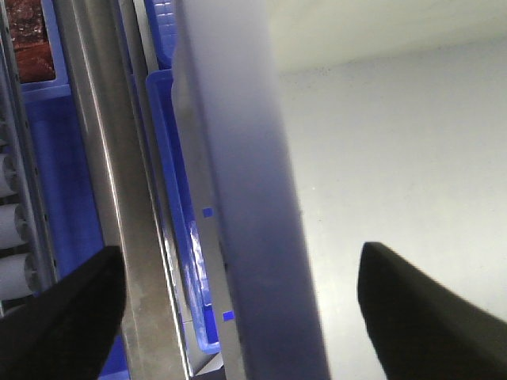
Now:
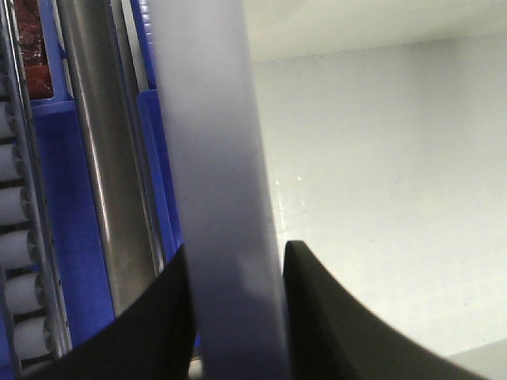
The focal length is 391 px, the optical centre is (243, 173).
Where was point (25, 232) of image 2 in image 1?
[23, 258]
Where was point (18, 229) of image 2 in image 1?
[15, 254]
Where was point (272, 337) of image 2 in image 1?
moved
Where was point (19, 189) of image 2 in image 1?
[14, 209]
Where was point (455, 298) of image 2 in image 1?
out of view
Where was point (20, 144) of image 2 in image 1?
[13, 155]
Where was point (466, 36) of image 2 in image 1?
out of view
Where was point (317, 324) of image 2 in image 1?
on the gripper
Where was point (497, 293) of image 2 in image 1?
out of view
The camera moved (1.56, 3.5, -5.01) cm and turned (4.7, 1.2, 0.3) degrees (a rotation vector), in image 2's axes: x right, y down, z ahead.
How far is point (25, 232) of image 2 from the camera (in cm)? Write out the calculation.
Match in image 1: (23, 258)
Lens distortion: small
With the camera's turn undone = (23, 258) rotated by (-4.7, -1.2, -0.3) degrees = (8, 295)
Parallax in y = 295 - 232 = 63 px
Pixels from centre = 295 - 173 = 122 px
Depth = (focal length * move down - pixels from centre * move ahead) / parallax = (391 * 3.5 - 122 * (-5.01)) / 63 = (1368.5 - (-611.22)) / 63 = 1979.72 / 63 = 31.4 cm
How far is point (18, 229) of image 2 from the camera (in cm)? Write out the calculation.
Match in image 1: (15, 254)
Lens distortion: small
With the camera's turn undone = (15, 254) rotated by (-4.7, -1.2, -0.3) degrees = (-1, 291)
Parallax in y = 291 - 229 = 62 px
Pixels from centre = 291 - 173 = 118 px
Depth = (focal length * move down - pixels from centre * move ahead) / parallax = (391 * 3.5 - 118 * (-5.01)) / 62 = (1368.5 - (-591.18)) / 62 = 1959.68 / 62 = 31.6 cm
